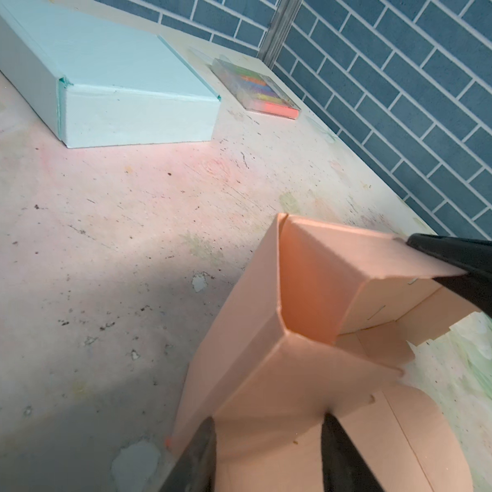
### State whether the paper box seen at (109, 86) appears left or right of the gripper.
left

### In the approach direction, what's the distance between the fingertips and the paper box seen at (109, 86)? Spell it out.
seventeen centimetres

### From the end effector's own viewpoint, up or down to point at the paper box seen at (109, 86)?
up

